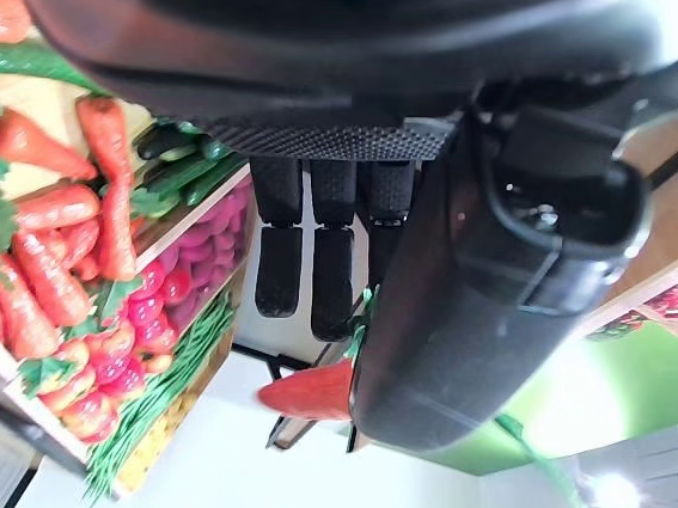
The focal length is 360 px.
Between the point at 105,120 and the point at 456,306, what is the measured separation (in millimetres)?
448

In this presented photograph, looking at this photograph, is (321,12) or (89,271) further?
(89,271)

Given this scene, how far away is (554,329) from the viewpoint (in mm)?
57

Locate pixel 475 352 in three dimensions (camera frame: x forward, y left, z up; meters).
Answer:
(0.064, -0.025, -0.018)

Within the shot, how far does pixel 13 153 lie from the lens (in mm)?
323

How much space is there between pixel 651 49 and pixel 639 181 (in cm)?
1.9

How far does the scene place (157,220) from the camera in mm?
563

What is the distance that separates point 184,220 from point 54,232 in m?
0.18

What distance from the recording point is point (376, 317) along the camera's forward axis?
80mm

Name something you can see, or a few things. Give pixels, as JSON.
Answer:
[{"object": "carrot", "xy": [312, 396]}]

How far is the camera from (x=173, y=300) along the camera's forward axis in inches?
28.06

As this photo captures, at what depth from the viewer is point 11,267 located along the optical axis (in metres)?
0.37

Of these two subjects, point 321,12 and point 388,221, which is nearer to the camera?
point 321,12

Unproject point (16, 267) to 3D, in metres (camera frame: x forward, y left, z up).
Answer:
(0.379, 0.309, -0.013)

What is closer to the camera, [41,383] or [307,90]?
[307,90]

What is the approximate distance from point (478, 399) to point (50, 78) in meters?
0.42

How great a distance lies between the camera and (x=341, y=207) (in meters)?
0.15

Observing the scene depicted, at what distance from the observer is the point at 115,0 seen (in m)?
0.04
